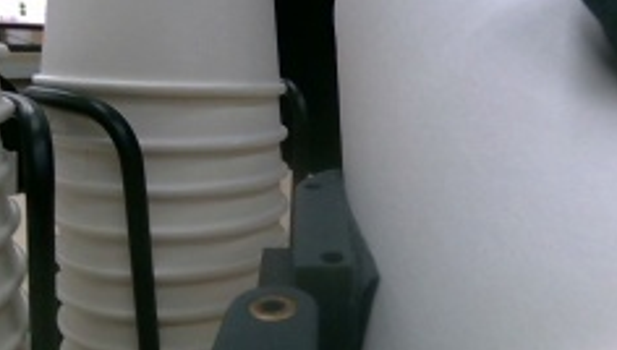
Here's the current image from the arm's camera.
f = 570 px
the spot at (511, 155) camera distance:
2.8in.
the spot at (448, 191) camera distance:
3.0in.
the spot at (484, 63) camera distance:
3.2in.
the spot at (139, 212) camera distance:
6.4in.
the spot at (281, 218) camera distance:
8.1in.
the spot at (367, 74) camera distance:
4.2in.
the spot at (571, 24) distance from viewpoint:
2.9in.
